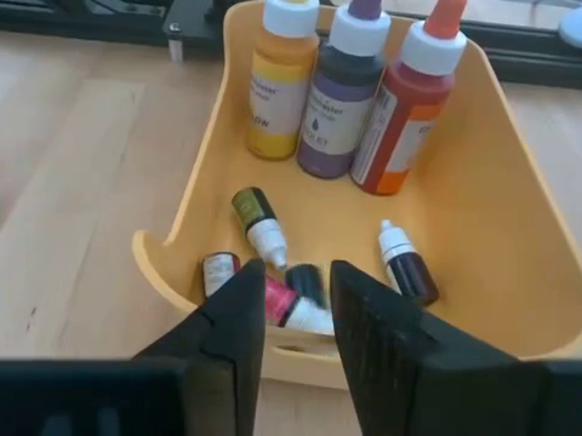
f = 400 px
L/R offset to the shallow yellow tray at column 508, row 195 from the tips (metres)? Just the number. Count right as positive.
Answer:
+0.094
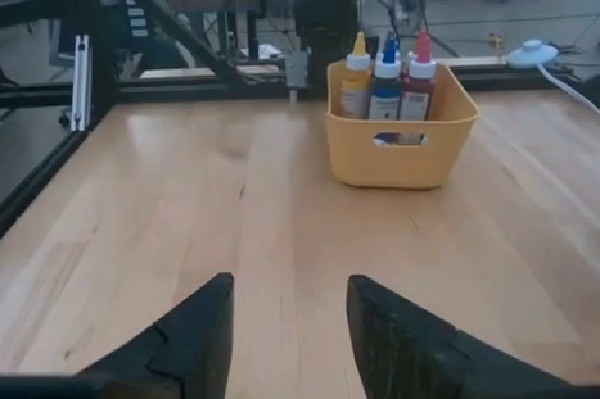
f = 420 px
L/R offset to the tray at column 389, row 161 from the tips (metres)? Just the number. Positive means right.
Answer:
+0.122
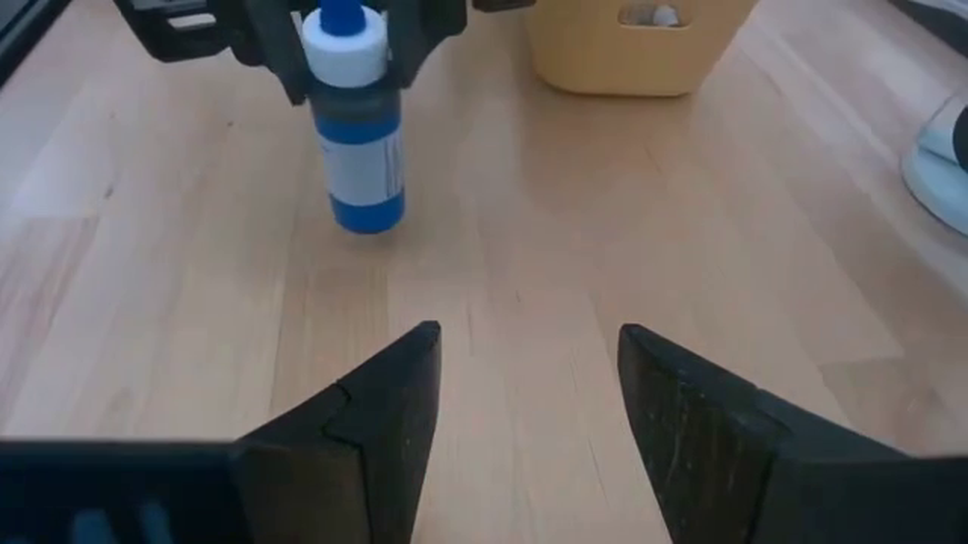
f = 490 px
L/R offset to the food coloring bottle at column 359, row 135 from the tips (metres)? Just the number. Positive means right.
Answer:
-0.058
